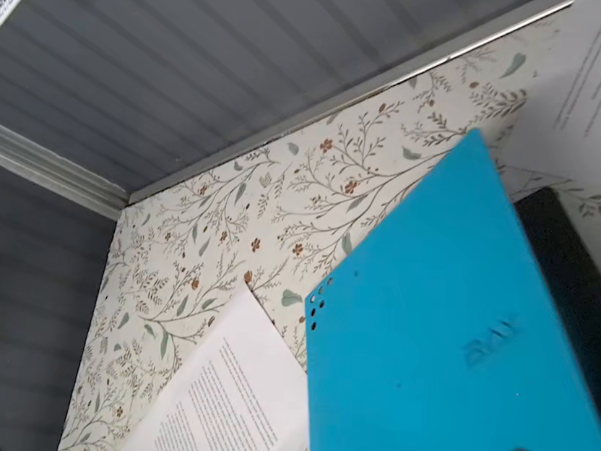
lens-to-spot at (x=268, y=254) distance ... 595 mm.
sensor-to-spot at (x=172, y=392) distance ... 614 mm.
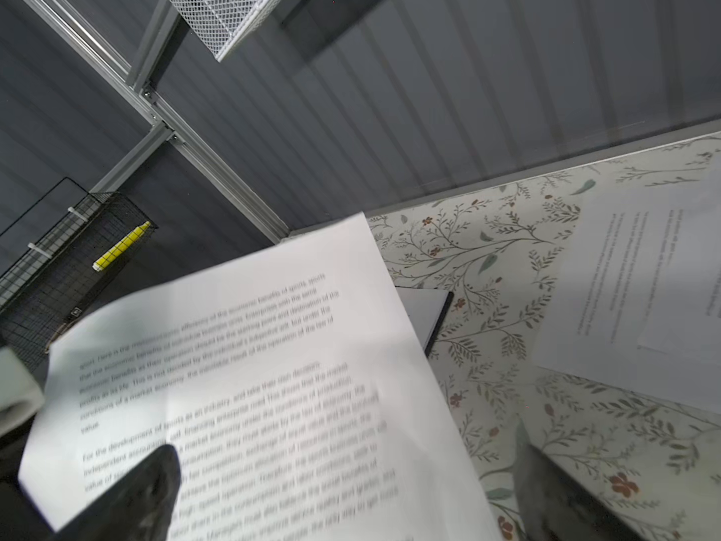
lens-to-spot at (x=593, y=296) distance ... 325 mm.
sensor-to-spot at (x=105, y=311) distance ... 184 mm.
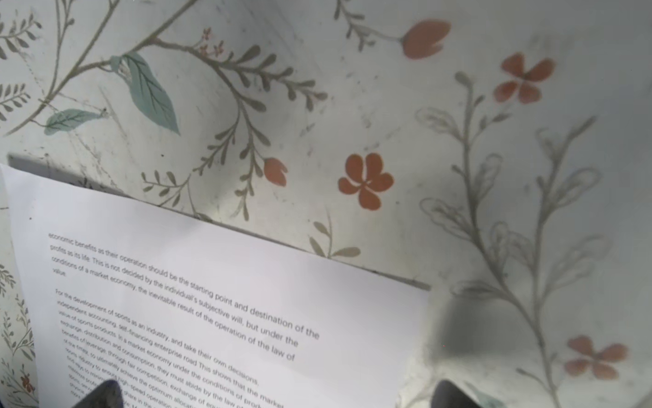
lens-to-spot at (x=473, y=300) distance ... 103 mm.
sensor-to-spot at (x=205, y=275) distance ... 125 mm.
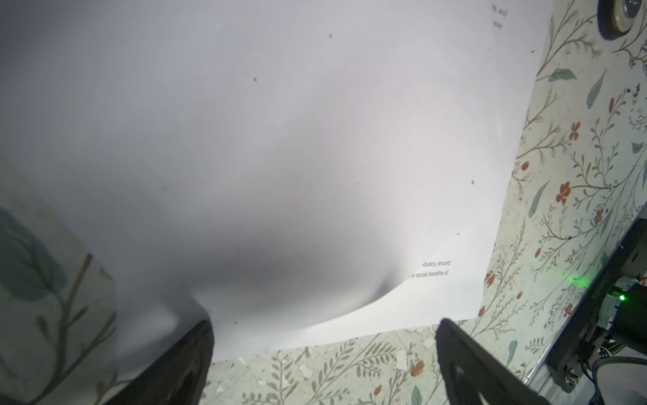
lens-to-spot at (x=398, y=383) distance ... 151 mm.
sensor-to-spot at (x=78, y=76) distance ... 69 mm.
